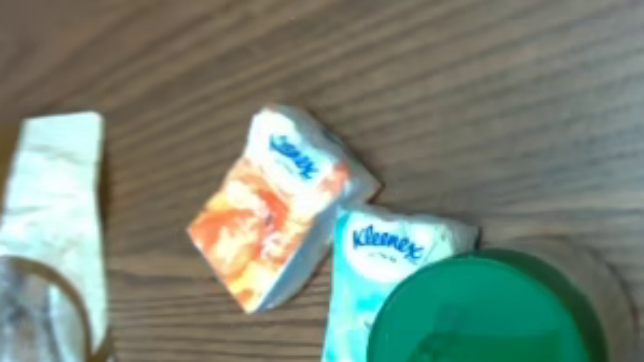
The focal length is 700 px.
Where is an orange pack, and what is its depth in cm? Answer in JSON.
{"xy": [296, 175], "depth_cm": 27.0}
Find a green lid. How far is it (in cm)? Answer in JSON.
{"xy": [487, 354], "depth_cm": 19.0}
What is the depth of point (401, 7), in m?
0.28
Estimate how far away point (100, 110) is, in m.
0.35
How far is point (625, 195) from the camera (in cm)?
25.2
